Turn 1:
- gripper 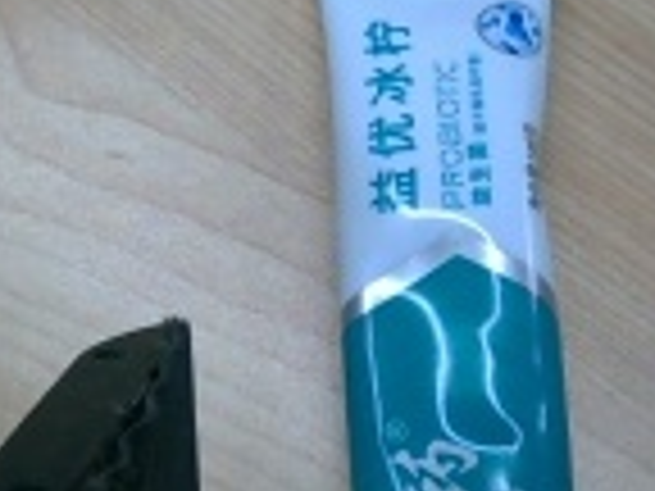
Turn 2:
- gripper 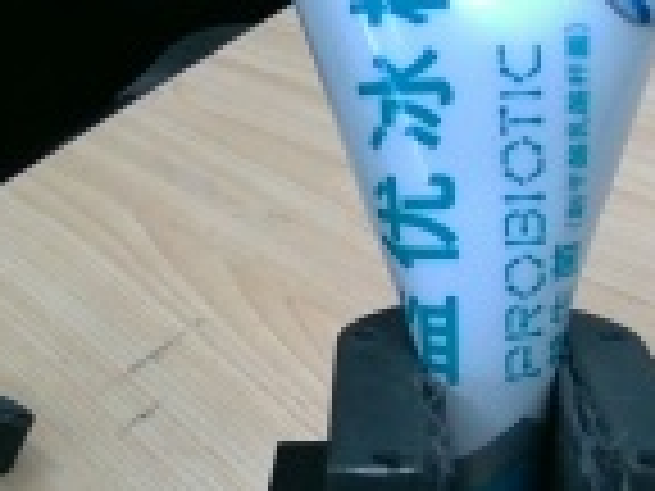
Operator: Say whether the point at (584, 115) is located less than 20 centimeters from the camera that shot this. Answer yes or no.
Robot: yes
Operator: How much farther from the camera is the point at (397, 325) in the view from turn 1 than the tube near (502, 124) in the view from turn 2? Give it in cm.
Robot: 7
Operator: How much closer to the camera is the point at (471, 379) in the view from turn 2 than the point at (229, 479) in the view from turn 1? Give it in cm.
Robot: 7
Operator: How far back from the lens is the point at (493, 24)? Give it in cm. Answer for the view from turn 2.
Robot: 8
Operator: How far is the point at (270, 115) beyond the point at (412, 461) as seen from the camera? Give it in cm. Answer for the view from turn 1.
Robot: 4
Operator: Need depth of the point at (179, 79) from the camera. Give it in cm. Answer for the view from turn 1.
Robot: 19
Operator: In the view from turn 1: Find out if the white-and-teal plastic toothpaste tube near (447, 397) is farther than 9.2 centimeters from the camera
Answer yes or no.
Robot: yes
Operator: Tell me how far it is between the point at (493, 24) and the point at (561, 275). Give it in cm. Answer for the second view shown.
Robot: 2
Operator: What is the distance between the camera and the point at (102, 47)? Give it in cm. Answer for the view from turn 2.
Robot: 152
